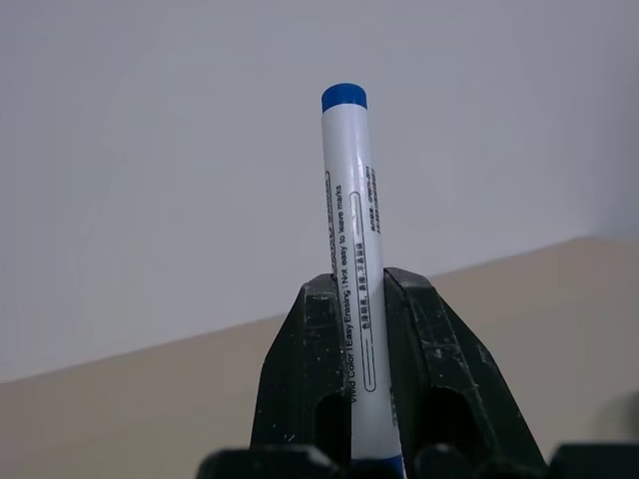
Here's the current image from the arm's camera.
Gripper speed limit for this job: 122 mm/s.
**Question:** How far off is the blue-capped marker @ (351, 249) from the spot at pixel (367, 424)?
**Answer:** 1.5 inches

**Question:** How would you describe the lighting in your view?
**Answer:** Dim and slightly bluish

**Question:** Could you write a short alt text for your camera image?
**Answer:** A white and blue marker held between black gripper jaws.

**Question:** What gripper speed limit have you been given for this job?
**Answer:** My gripper speed limit for this job is 122 mm/s.

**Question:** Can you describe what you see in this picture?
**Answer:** A white marker with blue ends and printed text is held upright between two dark gripper fingers, with a plain pale wall and a beige surface behind it.

